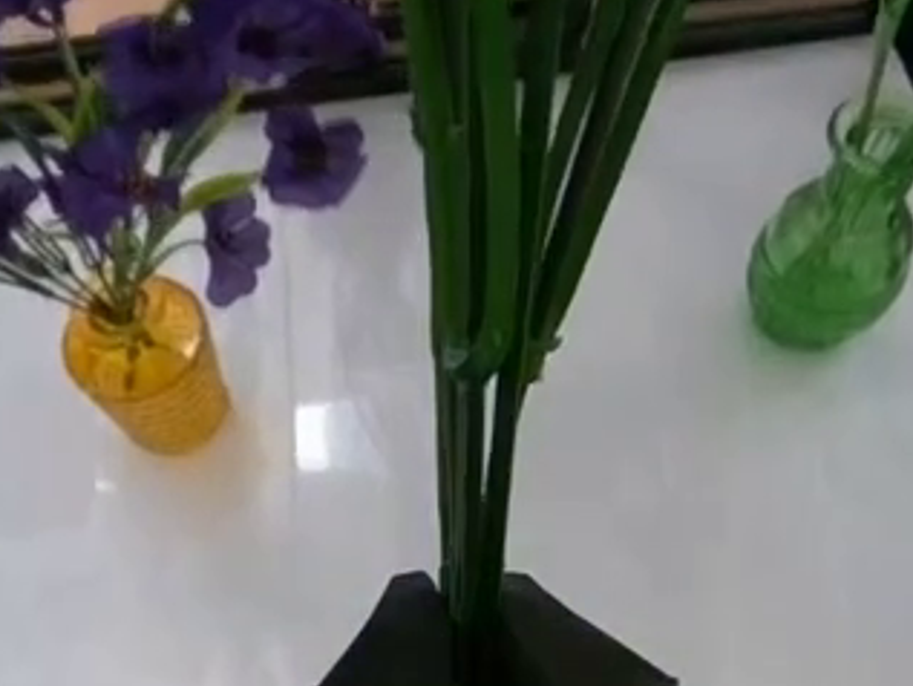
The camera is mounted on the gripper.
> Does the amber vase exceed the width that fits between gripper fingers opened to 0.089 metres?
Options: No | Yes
No
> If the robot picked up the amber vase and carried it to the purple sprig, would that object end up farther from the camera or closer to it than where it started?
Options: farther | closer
closer
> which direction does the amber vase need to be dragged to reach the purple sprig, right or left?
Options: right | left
right
